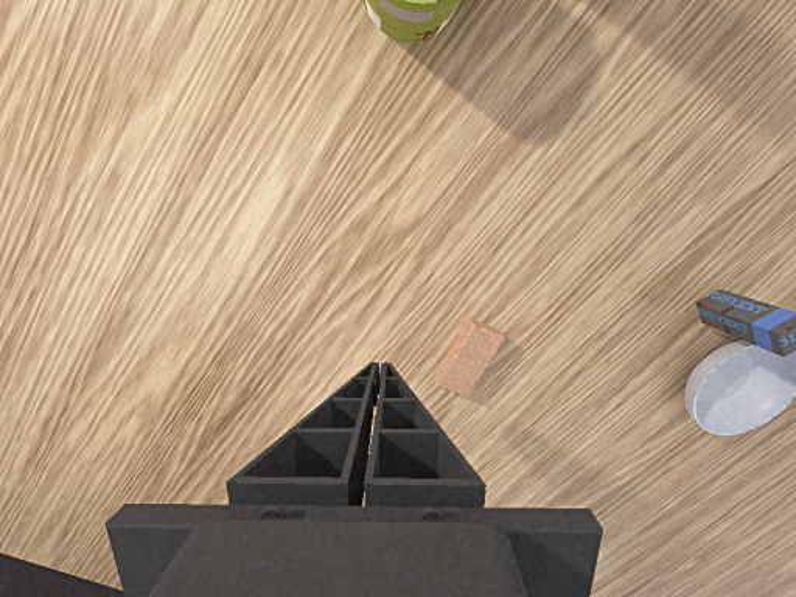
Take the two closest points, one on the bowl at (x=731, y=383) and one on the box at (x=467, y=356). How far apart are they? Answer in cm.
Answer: 15.2 centimeters
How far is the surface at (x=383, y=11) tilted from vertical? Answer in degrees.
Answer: 3°
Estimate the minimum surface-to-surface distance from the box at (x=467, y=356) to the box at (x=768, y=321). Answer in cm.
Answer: 14.6 centimeters
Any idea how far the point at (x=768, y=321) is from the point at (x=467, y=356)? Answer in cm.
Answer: 18.1 centimeters
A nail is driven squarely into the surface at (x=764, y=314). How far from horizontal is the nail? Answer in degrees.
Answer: 0°
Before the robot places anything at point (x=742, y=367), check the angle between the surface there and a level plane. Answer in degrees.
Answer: 0°
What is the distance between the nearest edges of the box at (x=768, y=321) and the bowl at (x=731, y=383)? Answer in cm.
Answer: 1.6 centimeters
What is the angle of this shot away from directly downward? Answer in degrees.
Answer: 20°
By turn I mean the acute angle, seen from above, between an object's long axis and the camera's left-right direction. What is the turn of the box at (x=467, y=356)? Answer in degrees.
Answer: 65°
